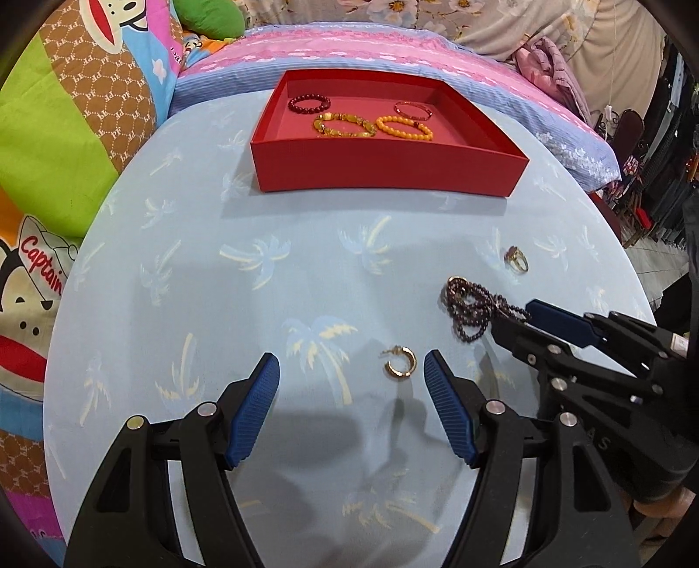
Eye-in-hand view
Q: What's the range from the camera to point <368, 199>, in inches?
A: The camera is 8.3 inches from point <368, 199>.
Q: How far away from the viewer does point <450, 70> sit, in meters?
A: Point <450, 70> sits about 0.442 meters away.
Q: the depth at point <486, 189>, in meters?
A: 0.221 meters from the camera.
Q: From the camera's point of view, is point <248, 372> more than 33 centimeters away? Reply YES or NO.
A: NO
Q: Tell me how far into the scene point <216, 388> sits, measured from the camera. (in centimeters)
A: It's roughly 13.0 centimeters from the lens.
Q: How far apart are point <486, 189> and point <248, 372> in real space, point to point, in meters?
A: Somewhere around 0.248 meters.
